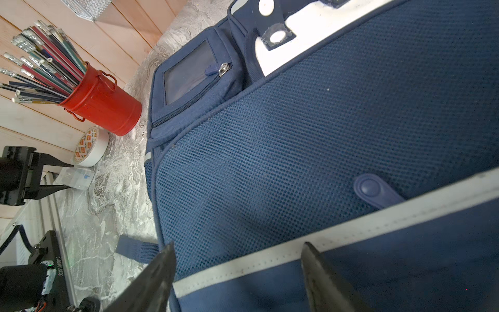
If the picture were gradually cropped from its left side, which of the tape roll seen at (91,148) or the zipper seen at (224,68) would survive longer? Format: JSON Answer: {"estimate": "the zipper"}
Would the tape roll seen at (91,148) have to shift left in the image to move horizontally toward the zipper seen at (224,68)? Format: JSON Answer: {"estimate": "no"}
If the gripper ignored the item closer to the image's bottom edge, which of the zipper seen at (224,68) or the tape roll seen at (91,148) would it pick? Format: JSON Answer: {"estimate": "the zipper"}
